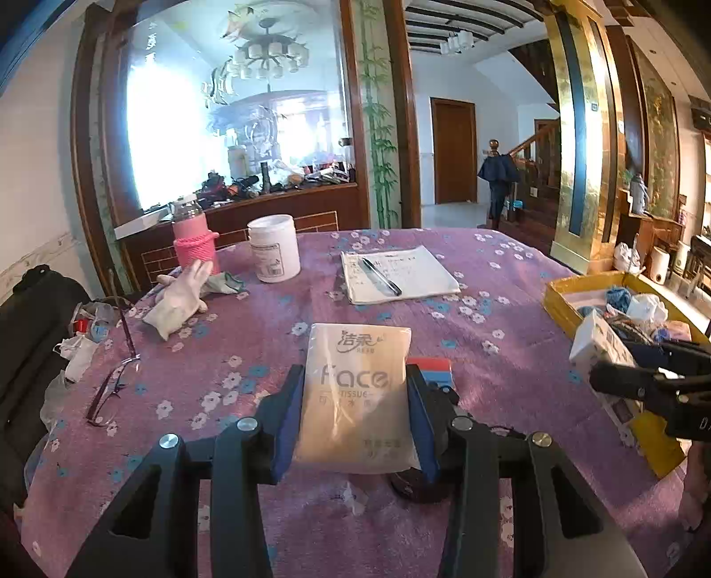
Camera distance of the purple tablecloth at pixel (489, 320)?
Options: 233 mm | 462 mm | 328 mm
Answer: 328 mm
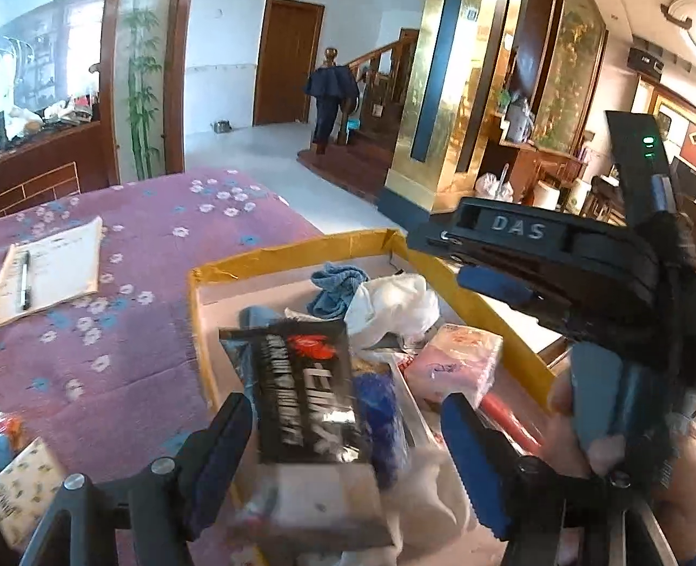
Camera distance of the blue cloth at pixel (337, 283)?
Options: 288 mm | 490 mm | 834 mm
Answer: 288 mm
